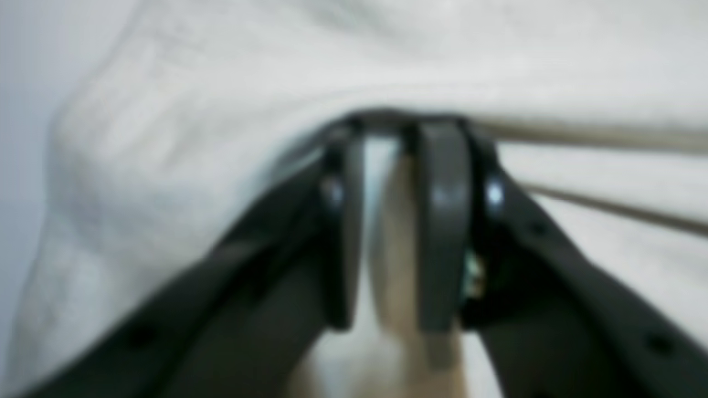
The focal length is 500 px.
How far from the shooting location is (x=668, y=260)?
4.32 inches

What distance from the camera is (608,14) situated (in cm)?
10.1

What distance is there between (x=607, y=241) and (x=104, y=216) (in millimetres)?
120

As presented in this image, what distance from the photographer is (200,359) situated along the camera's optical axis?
0.06 metres

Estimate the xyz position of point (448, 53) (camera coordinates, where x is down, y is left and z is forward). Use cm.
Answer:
(-3.3, -2.1, 10.9)

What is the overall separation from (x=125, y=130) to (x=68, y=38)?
2.6cm

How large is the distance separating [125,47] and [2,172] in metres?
0.05

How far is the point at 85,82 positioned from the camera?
0.407ft

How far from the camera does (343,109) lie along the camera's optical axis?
114 millimetres

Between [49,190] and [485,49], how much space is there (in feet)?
0.37

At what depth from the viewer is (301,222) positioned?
88mm

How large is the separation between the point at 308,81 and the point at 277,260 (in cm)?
5.1

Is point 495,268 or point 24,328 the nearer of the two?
point 495,268

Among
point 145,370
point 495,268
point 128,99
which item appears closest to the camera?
point 145,370

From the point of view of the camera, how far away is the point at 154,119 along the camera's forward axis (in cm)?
12.2

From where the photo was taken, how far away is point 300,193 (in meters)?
0.09

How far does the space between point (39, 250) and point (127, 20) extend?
64mm

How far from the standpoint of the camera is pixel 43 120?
0.13 meters

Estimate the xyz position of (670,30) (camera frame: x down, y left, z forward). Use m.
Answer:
(-0.036, -0.068, 0.099)

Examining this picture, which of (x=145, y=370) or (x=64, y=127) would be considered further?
(x=64, y=127)

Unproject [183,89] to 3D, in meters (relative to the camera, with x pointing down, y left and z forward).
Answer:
(-0.026, 0.040, 0.120)

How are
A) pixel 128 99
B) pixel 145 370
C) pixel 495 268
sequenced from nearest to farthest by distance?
1. pixel 145 370
2. pixel 495 268
3. pixel 128 99

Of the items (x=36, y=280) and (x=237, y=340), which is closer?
(x=237, y=340)
